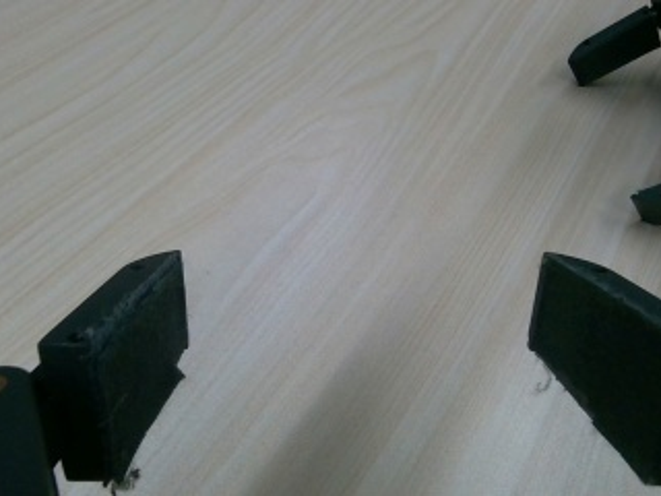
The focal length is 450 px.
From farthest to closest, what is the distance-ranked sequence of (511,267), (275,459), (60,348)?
(511,267), (275,459), (60,348)

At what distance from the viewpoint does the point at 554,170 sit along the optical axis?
0.733 ft

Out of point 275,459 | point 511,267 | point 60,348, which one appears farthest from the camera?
point 511,267

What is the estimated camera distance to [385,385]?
163mm

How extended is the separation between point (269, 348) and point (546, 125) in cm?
18.7

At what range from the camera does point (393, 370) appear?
0.544 feet

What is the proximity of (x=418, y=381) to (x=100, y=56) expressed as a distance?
0.241 meters

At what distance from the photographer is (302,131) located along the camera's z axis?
8.95 inches

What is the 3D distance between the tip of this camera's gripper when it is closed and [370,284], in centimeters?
7.2

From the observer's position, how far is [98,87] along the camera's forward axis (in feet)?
0.773

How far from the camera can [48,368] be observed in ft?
0.205

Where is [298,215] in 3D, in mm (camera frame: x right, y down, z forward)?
(-14, -14, 200)

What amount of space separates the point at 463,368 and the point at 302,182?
10.7 centimetres

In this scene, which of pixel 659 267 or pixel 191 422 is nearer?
pixel 191 422

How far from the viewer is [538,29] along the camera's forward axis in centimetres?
28.5

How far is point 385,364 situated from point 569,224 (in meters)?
0.111

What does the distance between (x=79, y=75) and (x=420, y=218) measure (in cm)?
19.8

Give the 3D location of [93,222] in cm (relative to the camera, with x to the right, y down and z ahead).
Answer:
(-10.3, -1.1, 19.2)

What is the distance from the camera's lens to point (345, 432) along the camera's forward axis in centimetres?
15.4

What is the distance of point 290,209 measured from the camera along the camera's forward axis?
0.201m

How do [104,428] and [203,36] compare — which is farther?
[203,36]

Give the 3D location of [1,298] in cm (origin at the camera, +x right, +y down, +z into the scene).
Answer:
(-12.9, 2.0, 17.1)

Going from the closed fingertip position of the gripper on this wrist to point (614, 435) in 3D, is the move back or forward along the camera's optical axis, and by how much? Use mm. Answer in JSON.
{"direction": "back", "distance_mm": 38}

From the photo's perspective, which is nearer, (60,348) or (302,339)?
(60,348)

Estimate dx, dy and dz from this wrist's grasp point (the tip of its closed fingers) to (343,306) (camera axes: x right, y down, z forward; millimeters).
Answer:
(-2, 16, 64)

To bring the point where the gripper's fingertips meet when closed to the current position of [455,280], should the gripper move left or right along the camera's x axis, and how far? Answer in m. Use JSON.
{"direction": "right", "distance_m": 0.045}

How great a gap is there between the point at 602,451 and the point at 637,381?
0.108m
